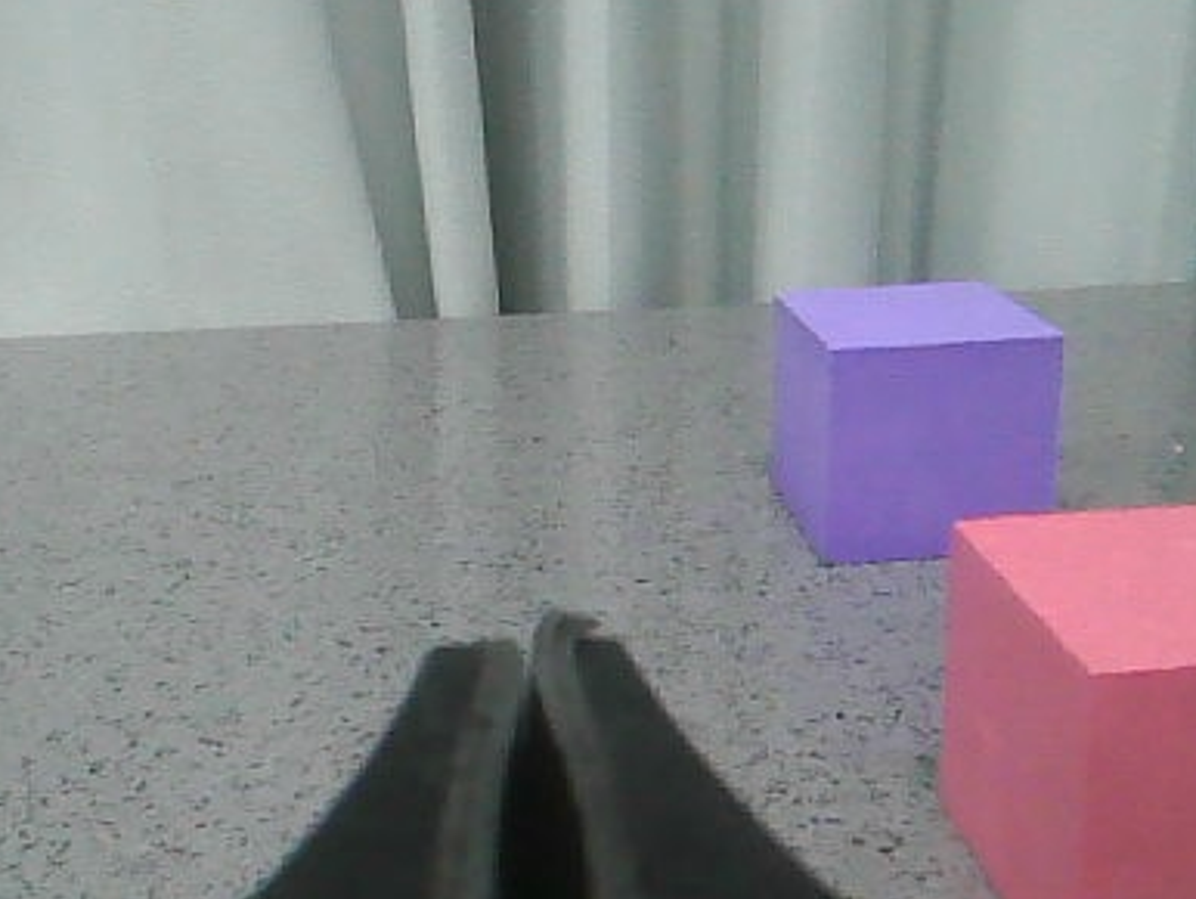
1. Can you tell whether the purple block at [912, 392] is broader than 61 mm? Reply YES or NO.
YES
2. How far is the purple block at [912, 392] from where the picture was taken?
38.7 cm
